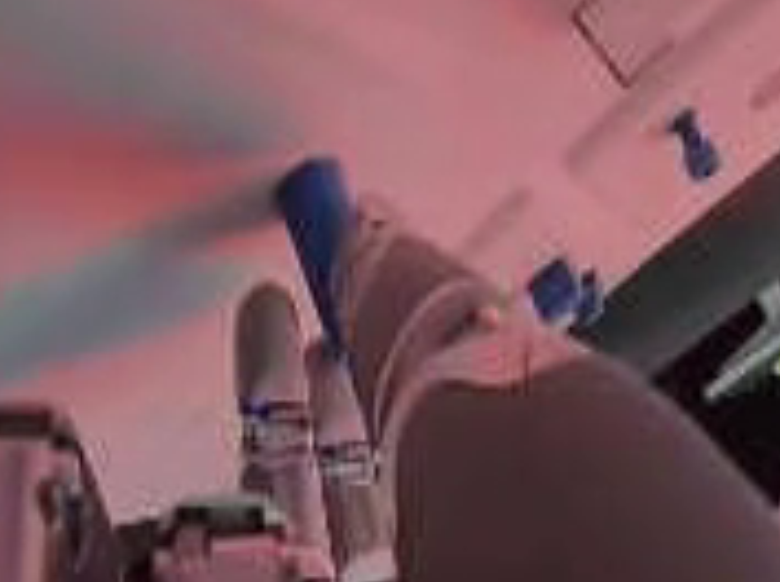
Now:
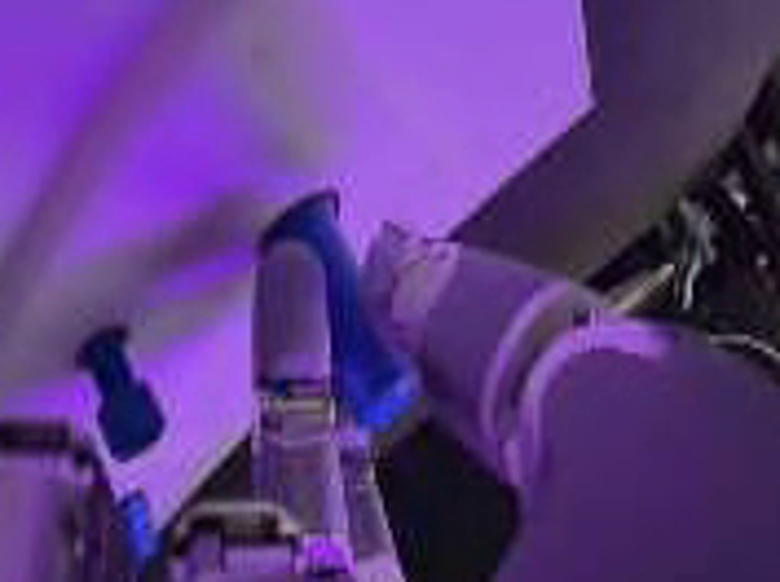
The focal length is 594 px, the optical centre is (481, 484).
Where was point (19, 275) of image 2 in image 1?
[696, 45]
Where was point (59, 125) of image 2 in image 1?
out of view
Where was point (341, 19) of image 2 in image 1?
out of view
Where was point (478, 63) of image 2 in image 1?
out of view
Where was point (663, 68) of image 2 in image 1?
out of view
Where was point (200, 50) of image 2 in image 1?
out of view
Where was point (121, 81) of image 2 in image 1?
out of view
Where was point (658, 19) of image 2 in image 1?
out of view
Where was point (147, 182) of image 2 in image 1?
[748, 26]
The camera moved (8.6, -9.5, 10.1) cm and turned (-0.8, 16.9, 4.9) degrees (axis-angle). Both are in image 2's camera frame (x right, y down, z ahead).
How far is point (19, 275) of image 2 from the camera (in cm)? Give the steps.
Same point in image 1: (696, 45)
Lens distortion: too large to triangulate
Estimated depth ≈ 7.9 cm
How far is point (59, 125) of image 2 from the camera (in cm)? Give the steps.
Same point in image 1: out of view, so can't triangulate
Estimated depth ≈ 6.5 cm
